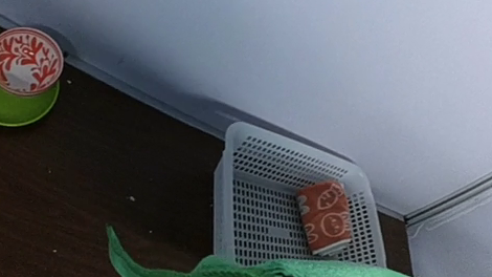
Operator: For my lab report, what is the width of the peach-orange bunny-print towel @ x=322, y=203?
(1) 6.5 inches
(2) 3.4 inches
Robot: 2
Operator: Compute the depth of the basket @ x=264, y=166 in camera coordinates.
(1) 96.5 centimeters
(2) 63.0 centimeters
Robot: 2
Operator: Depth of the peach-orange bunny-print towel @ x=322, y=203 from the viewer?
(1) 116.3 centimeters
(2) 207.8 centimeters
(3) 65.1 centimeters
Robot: 3
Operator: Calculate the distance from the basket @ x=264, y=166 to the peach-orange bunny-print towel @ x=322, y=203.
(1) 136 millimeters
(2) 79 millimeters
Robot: 1
